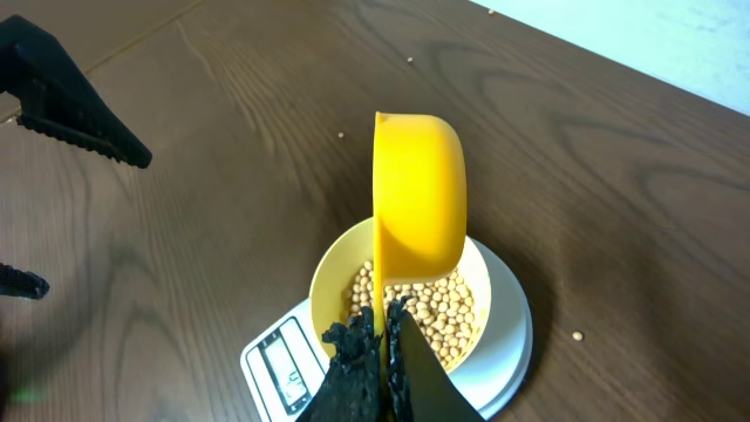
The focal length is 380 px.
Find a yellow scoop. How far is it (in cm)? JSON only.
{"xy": [417, 154], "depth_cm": 10.5}
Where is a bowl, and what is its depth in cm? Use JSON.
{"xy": [349, 251], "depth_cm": 28.6}
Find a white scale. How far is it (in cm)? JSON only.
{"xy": [285, 358], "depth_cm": 30.7}
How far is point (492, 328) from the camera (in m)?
0.257
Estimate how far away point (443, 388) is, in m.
0.061
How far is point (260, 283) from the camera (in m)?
0.374
